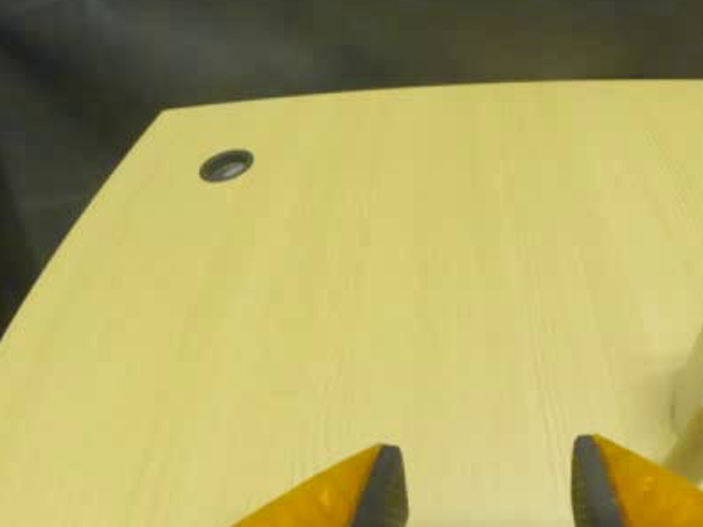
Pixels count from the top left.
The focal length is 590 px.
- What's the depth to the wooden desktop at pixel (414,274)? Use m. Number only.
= 0.435
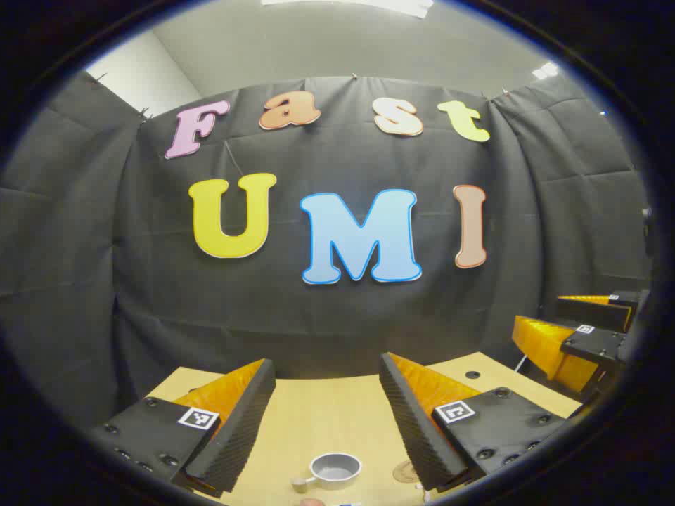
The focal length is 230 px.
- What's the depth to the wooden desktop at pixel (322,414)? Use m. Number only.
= 0.506
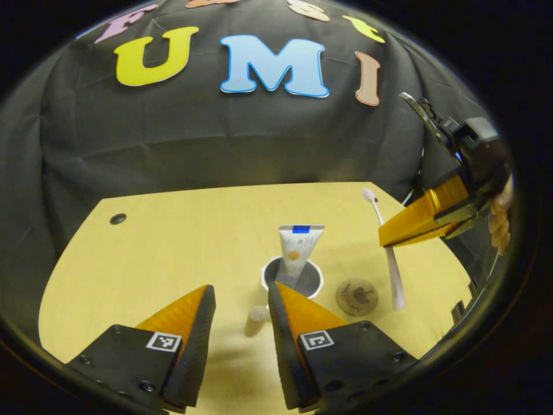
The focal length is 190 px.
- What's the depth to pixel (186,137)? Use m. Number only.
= 0.573
